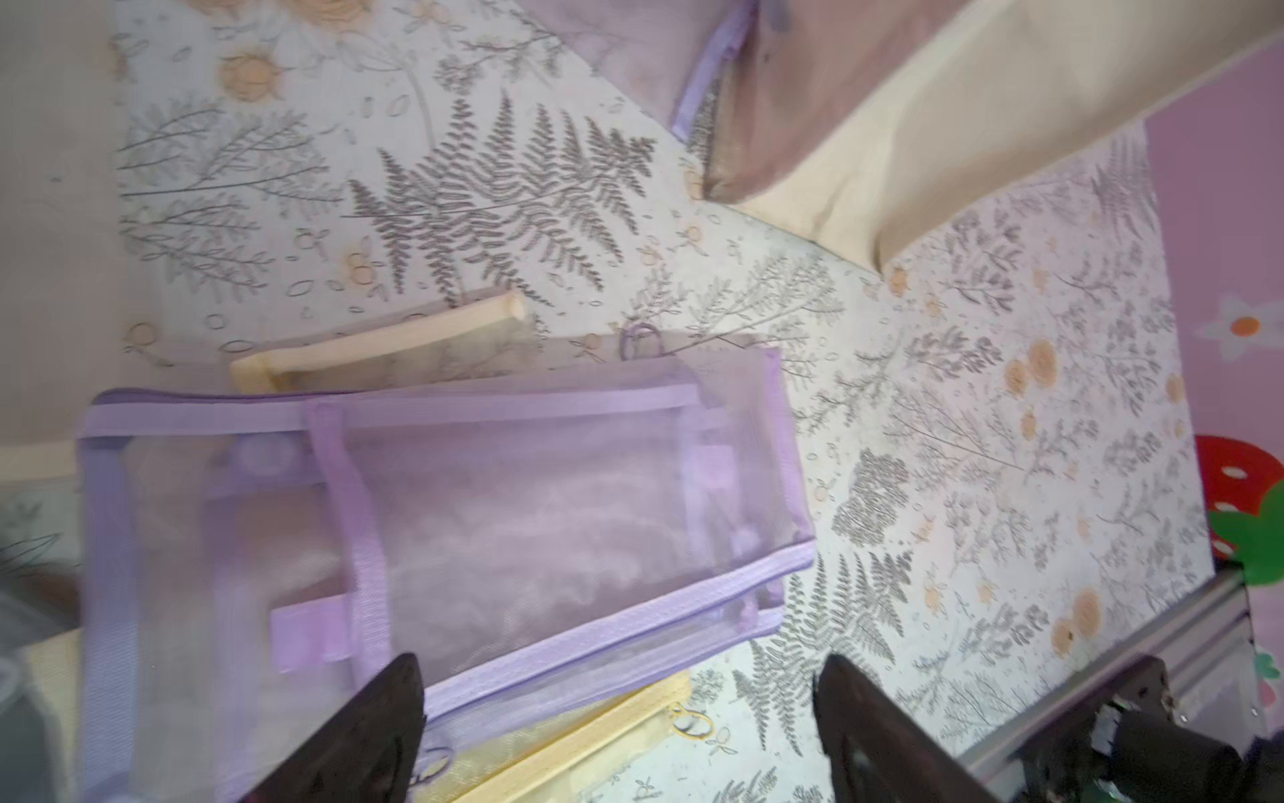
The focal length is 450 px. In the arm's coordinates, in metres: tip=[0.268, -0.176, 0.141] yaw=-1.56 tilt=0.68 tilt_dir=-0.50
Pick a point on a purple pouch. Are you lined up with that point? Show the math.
Purple pouch: pixel (555, 530)
Spot straight below the gripper: (536, 567)
Error right in the image: about 0.009 m
Error up in the image: about 0.014 m
Image right, in the arm's axes = (cos(yaw), sin(yaw)) = (cos(-1.56), sin(-1.56)) = (0.011, -1.000)
Image up, in the arm's axes = (-sin(yaw), cos(yaw)) = (1.000, 0.011)
Move = error right * image right + error up * image up = 0.009 * (0.011, -1.000) + 0.014 * (1.000, 0.011) = (0.014, -0.009) m
Goal = tip + move = (0.268, -0.176) + (0.014, -0.009) = (0.282, -0.185) m
Distance to move = sqrt(0.014^2 + (-0.009)^2) = 0.017 m
Lined up (within 0.02 m)? 0.017 < 0.02, so yes
